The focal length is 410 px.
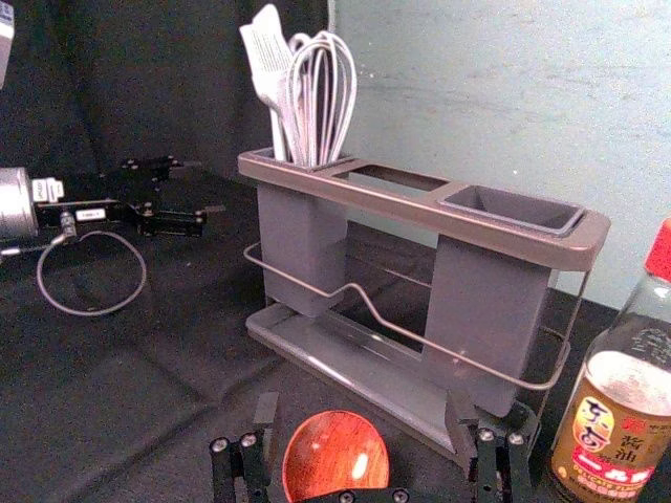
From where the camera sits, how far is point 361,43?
82.2cm

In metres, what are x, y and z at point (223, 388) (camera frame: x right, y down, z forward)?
(-0.086, 0.105, 0.317)

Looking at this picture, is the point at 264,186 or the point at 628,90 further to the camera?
the point at 628,90

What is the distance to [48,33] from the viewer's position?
0.620 meters

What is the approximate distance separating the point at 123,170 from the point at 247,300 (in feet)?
0.557

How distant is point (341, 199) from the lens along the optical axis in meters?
0.249

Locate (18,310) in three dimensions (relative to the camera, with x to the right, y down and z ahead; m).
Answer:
(-0.307, 0.057, 0.397)

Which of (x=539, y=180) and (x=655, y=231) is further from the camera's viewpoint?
(x=539, y=180)

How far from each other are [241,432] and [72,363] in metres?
0.164

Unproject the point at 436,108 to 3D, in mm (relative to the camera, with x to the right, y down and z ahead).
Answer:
(190, -269, 769)

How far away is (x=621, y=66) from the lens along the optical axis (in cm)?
57.7

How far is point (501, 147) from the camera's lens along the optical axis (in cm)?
72.1

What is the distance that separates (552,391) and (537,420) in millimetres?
69

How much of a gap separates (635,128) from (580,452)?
1.830 ft

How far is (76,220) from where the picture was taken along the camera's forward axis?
0.341 meters

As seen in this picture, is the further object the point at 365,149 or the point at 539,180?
the point at 365,149

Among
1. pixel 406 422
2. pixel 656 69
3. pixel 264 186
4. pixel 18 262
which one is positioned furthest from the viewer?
pixel 656 69

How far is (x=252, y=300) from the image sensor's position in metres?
0.423

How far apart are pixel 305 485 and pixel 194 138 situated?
736 mm

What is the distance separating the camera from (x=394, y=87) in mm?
808

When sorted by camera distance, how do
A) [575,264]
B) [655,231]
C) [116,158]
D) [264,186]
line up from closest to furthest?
1. [575,264]
2. [264,186]
3. [655,231]
4. [116,158]

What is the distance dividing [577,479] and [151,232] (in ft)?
1.174

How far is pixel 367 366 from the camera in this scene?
33.1cm
